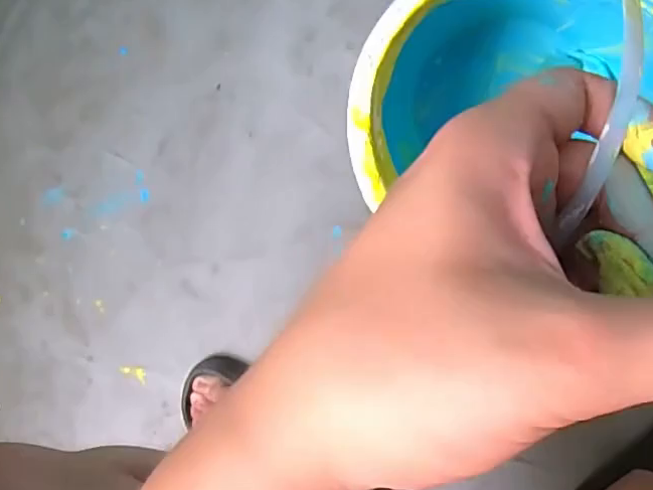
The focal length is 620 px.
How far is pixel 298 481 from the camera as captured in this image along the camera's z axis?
0.131 meters

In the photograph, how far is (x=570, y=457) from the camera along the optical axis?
618 mm

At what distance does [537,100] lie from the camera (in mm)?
153

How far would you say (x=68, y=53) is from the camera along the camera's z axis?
2.036ft

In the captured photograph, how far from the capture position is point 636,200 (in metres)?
0.163

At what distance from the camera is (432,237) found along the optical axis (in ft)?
0.442
